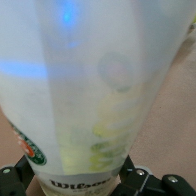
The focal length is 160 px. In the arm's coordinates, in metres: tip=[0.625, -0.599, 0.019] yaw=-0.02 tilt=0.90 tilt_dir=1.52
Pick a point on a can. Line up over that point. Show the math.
Can: pixel (79, 89)
Going straight down, the gripper lands at: (78, 167)
Gap right in the picture ≈ 0.004 m
Gap up in the picture ≈ -0.032 m, ignoring height (the point only appears above the landing spot because of the viewpoint)
Picture right, in the arm's axes = (cos(yaw), sin(yaw)) = (cos(-0.02), sin(-0.02)) = (1.000, -0.020)
Picture up, in the arm's axes = (-sin(yaw), cos(yaw)) = (0.020, 1.000)
Move = gap right × picture right + gap up × picture up = 0.004 × (1.000, -0.020) + (-0.032) × (0.020, 1.000) = (0.003, -0.032) m
Target = tip + move = (0.625, -0.599) + (0.003, -0.032) = (0.628, -0.631) m
Length of the move = √(0.003² + (-0.032)²) = 0.032 m
Lined up already (within 0.02 m)? 0.032 ≥ 0.02, so no
